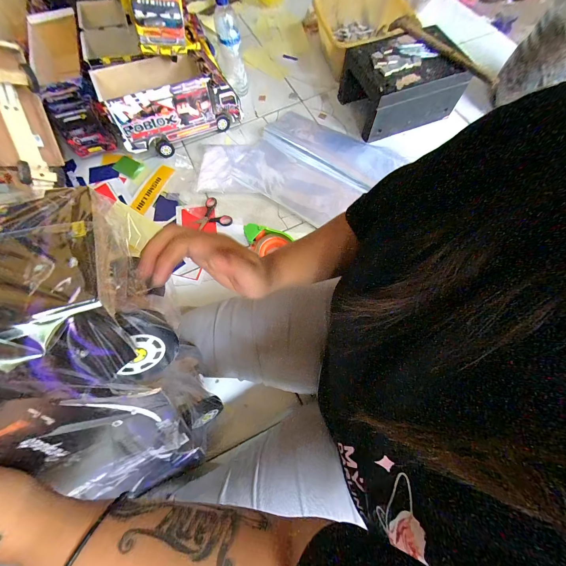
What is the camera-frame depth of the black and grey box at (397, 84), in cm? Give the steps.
Edges: (341, 104), (459, 66)
Actual size across the view ~ 35.4 cm
Size in the image = sqrt((459 - 341)**2 + (104 - 66)**2) = 124 px
Focal length ~ 250 px
Distance = focal length * actual size / size in the image = 250 * 35.4 / 124 = 71.4 cm
